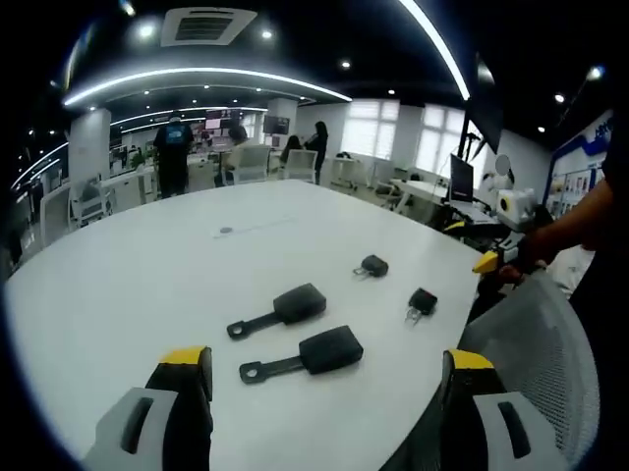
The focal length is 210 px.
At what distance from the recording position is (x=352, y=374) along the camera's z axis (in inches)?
9.40

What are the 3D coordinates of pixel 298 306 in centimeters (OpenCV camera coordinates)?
(-3.9, 8.3, 30.5)

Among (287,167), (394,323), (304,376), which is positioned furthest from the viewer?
(287,167)

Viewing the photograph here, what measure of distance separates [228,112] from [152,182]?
64.67 inches

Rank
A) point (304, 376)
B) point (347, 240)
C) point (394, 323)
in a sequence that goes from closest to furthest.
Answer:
1. point (304, 376)
2. point (394, 323)
3. point (347, 240)

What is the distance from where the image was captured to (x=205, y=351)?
8.6cm

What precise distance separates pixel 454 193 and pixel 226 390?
105.3 cm

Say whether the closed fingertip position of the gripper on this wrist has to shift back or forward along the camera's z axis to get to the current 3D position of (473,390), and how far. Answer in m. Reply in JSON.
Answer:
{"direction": "back", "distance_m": 0.062}

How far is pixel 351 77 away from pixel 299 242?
5.31 metres

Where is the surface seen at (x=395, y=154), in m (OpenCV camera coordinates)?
(1.693, -2.291, 4.327)

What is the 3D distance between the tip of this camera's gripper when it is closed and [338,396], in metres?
0.15

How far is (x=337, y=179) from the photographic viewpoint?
14.680 feet

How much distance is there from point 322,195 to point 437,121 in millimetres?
4330

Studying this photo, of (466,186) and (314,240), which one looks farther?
(466,186)

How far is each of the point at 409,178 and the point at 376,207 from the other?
12.154ft

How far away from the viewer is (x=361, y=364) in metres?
0.25

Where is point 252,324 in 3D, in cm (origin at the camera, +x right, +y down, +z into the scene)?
(-10.6, 10.8, 28.2)

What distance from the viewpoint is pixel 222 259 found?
42.8 cm

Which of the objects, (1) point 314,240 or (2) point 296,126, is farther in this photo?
(2) point 296,126

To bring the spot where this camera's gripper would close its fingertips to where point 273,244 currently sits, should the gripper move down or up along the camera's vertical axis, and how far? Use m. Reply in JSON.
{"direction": "up", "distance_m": 0.075}

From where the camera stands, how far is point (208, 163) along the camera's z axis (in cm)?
257.0

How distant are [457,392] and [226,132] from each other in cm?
371.4

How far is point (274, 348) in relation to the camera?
261 mm

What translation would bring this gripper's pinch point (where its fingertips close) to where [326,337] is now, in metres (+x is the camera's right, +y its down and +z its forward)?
(0.000, 0.053, 0.139)

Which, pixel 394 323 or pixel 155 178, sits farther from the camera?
pixel 155 178

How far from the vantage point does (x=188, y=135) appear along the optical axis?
1873 mm

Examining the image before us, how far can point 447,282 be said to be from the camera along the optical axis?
45.7 cm
